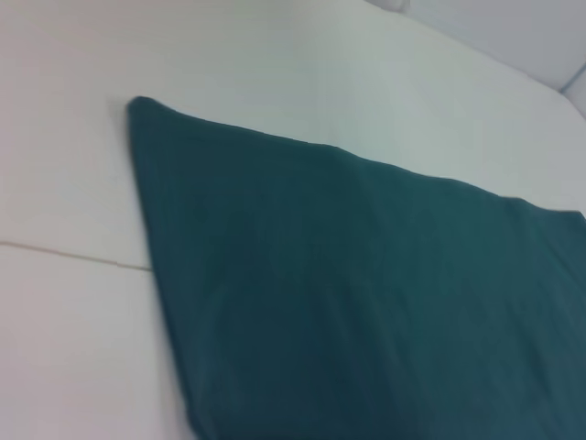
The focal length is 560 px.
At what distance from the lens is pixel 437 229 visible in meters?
0.473

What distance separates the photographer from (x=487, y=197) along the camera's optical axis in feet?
1.832

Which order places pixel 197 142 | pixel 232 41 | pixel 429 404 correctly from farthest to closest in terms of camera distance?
1. pixel 232 41
2. pixel 197 142
3. pixel 429 404

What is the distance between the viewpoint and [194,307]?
29.7cm

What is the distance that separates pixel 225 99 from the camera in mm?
454

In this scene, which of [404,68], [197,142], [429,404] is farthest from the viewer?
[404,68]

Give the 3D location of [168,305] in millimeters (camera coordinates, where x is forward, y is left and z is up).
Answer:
(290, 61, -43)

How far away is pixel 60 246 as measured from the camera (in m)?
0.285

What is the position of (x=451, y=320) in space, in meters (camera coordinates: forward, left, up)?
(0.400, -0.118, -0.069)

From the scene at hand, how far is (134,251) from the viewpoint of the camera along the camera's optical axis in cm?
30.6

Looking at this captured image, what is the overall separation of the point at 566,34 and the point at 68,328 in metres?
0.908

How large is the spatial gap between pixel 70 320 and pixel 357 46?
51.9 cm

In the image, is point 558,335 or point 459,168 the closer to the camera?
point 558,335

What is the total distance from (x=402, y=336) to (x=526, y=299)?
163mm

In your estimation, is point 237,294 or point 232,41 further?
point 232,41

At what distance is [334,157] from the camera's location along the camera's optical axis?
0.469 m

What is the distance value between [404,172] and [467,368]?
19.8 centimetres

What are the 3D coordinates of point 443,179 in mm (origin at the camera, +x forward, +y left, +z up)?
(538, -151, 43)

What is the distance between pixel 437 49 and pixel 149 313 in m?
0.665

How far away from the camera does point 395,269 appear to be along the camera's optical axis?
407 mm

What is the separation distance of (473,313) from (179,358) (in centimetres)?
24.1

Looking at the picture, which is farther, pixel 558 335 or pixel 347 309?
pixel 558 335

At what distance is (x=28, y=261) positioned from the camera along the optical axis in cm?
27.1
